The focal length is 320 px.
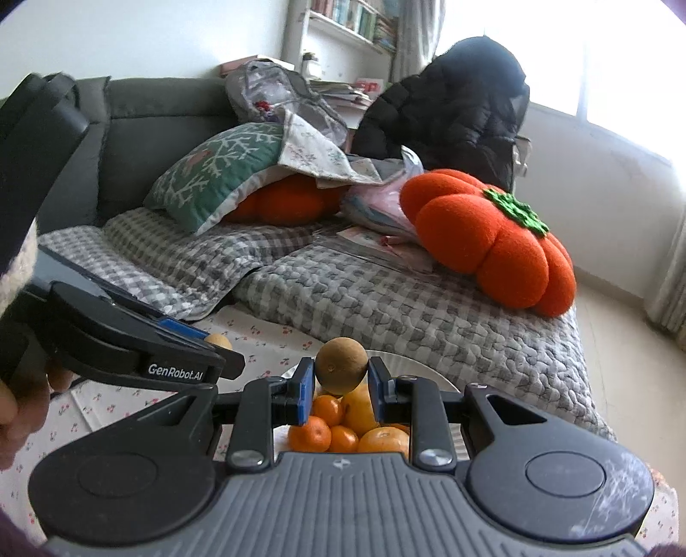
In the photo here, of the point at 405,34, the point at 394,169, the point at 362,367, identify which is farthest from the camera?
the point at 405,34

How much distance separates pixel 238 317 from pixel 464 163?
0.854 metres

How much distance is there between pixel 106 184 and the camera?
653mm

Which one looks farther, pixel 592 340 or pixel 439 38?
pixel 439 38

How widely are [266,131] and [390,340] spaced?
1.624 feet

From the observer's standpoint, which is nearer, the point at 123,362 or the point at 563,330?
the point at 123,362

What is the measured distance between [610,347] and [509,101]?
124.3 centimetres

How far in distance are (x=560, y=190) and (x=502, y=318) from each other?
194.8 centimetres

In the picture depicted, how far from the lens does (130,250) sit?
576 millimetres

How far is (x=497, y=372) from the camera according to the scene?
0.345 meters

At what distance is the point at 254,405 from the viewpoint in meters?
0.079

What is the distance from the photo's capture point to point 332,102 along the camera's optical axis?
1.251 metres

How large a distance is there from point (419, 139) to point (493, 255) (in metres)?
0.832

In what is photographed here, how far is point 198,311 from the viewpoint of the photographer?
0.427 m

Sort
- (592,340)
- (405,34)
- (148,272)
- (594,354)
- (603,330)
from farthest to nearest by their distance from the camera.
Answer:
(405,34) → (603,330) → (592,340) → (594,354) → (148,272)

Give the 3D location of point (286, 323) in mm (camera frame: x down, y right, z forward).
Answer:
(48, -80, 463)

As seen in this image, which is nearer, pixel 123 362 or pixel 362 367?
pixel 123 362

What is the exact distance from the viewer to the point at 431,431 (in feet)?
0.220

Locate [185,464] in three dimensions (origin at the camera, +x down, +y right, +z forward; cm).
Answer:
(3.4, -3.1, 5.0)

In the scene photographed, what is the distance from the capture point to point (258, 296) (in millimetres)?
468

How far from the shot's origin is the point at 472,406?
0.080 meters

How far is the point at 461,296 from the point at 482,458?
43.6 cm

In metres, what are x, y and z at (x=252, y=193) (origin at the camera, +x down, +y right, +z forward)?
(-0.195, -0.176, 0.601)
